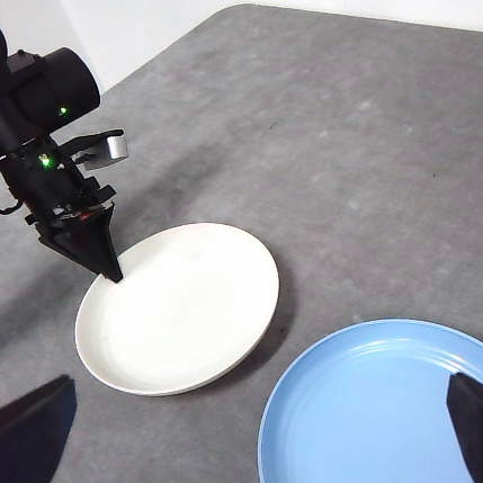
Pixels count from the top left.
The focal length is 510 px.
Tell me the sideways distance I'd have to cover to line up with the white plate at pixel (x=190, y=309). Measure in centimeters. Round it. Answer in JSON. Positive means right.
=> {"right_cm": -7}
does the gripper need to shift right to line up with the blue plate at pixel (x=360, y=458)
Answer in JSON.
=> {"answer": true}
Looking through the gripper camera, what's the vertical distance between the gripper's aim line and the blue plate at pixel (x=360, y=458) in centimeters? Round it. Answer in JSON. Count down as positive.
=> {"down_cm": 19}
